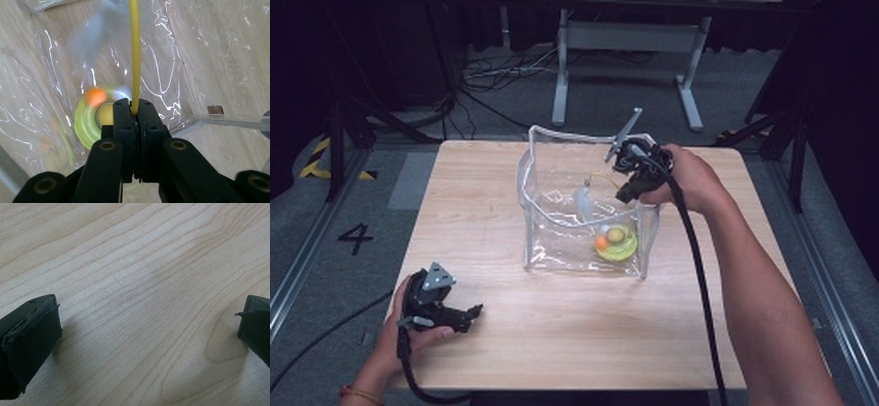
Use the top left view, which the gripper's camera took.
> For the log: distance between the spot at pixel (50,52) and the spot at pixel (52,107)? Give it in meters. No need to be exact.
0.08
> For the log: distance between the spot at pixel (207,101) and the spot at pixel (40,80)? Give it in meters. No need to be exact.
0.25
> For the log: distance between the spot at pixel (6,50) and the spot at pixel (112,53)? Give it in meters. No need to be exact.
0.15
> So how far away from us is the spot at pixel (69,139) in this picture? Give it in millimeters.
265
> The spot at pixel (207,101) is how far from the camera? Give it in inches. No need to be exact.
12
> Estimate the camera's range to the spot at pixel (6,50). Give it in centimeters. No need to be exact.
25
